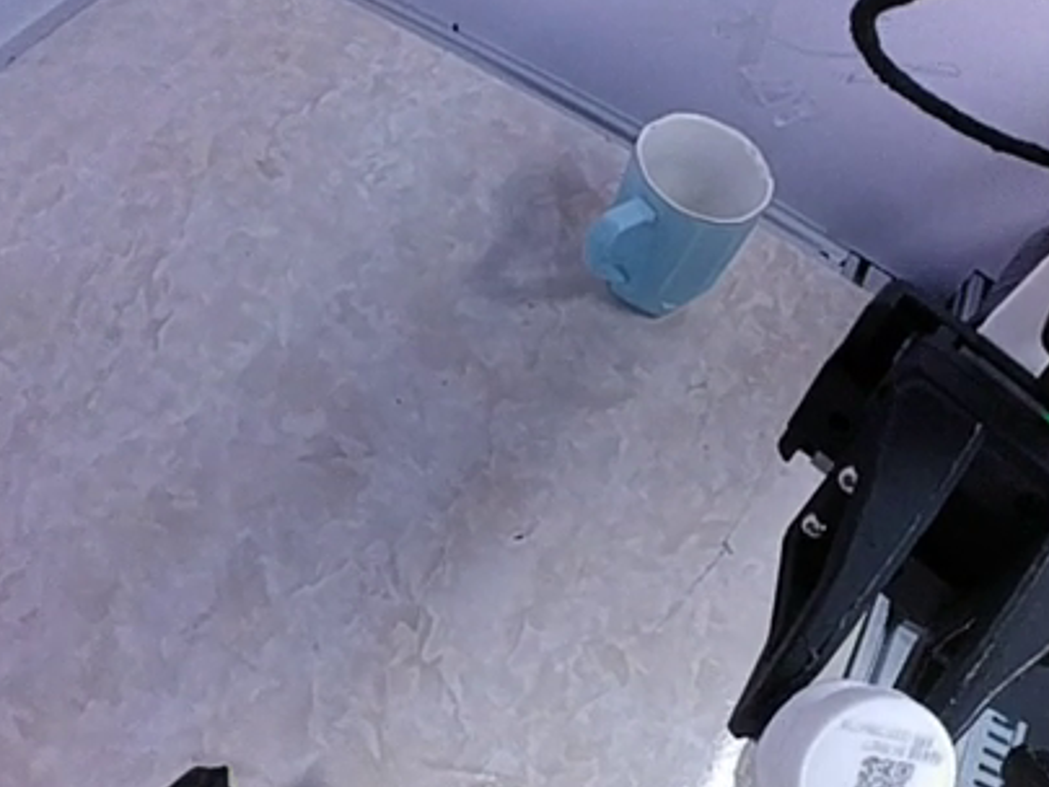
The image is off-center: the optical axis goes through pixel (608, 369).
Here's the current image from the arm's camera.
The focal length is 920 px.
In cm, what is the displacement from the camera's optical center to the white pill bottle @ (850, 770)? Use the axes x right, y up, z backward.

(3.7, -6.1, -12.7)

The camera defines the axes x right, y up, z backward. What's the position of the pale blue mug relative to it in cm?

(4.5, 12.3, -53.2)

